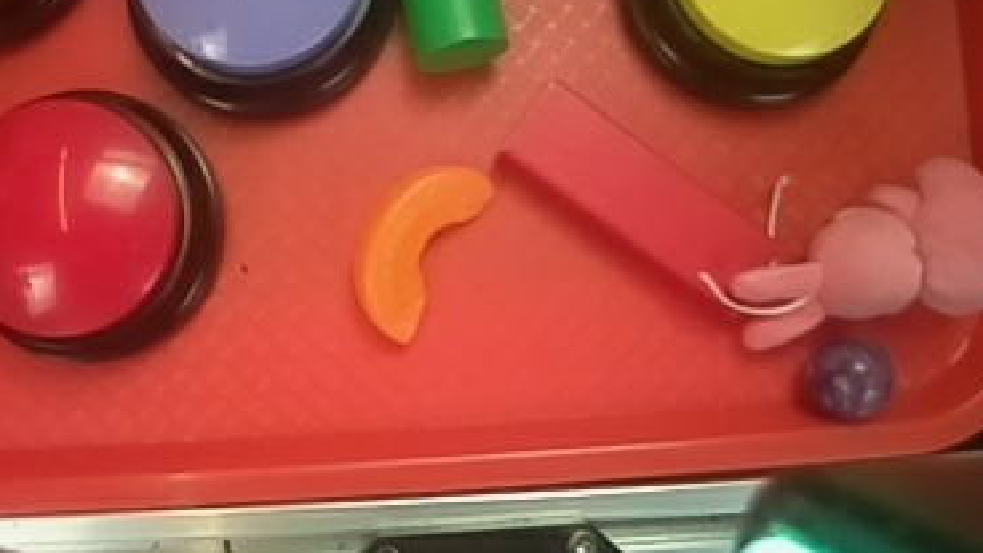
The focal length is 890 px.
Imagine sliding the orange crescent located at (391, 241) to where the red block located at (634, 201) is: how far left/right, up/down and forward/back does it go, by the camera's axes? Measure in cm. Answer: 7.7cm to the right; 1.3cm up; 0.2cm forward.
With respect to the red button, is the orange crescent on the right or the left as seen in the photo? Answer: Right.
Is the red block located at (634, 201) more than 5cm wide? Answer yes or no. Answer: No.
